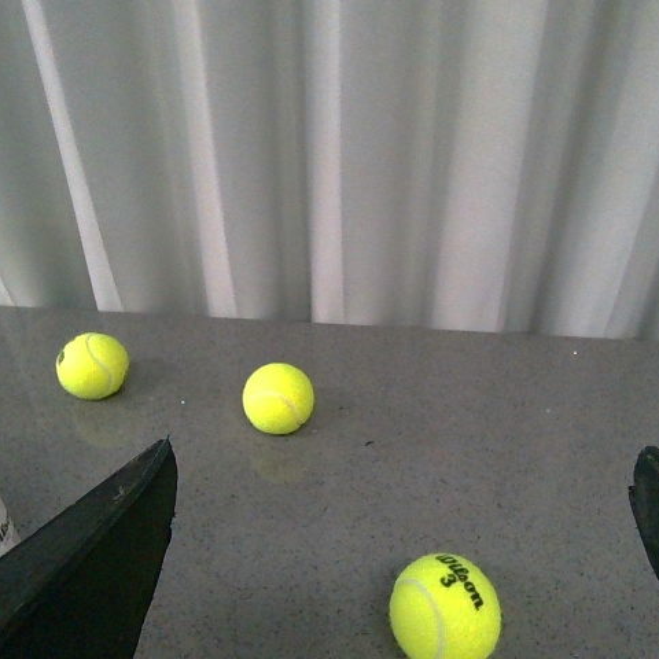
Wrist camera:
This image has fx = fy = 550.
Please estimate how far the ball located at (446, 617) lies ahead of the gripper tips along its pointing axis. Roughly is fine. 11 centimeters.
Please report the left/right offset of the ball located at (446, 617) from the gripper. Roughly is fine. 5 centimeters to the right.
